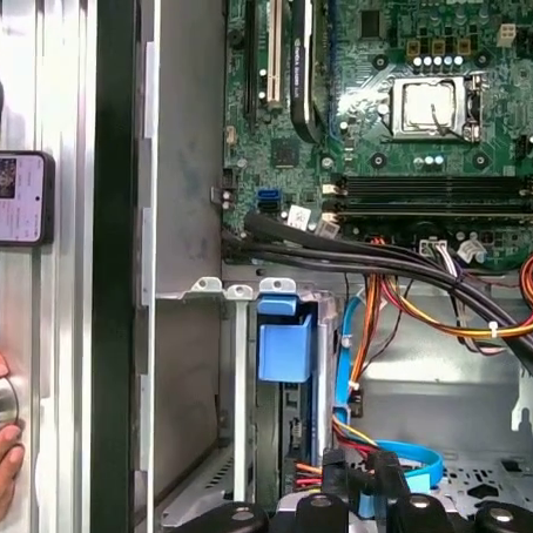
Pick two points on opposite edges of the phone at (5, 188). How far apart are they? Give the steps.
Actual span ≈ 7.8 cm
Edge pixels: (4, 244), (6, 151)
Span in the image = √((6 - 4)² + (244 - 151)²) = 93 px
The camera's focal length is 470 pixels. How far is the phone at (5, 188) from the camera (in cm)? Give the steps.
Distance from the camera = focal length · actual span / span in the image = 470 · 7.8 / 93 = 39.4 cm
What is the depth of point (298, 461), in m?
0.216
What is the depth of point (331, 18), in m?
0.352
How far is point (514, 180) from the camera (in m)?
0.332
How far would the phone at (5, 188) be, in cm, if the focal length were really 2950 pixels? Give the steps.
Distance from the camera = focal length · actual span / span in the image = 2950 · 7.8 / 93 = 247.4 cm
